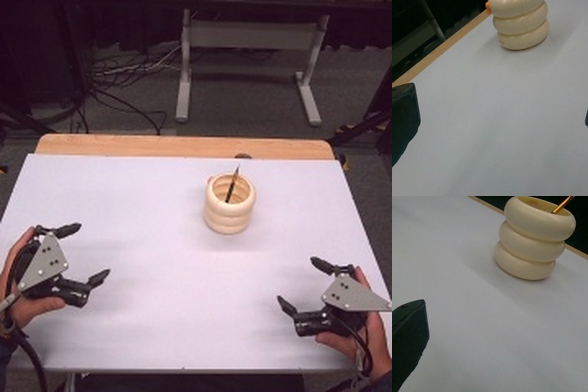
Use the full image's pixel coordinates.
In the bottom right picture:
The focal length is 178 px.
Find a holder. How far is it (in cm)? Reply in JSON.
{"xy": [535, 236], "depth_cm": 22.9}
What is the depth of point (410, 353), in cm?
7.3
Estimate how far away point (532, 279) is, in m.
0.282
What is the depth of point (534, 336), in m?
0.194
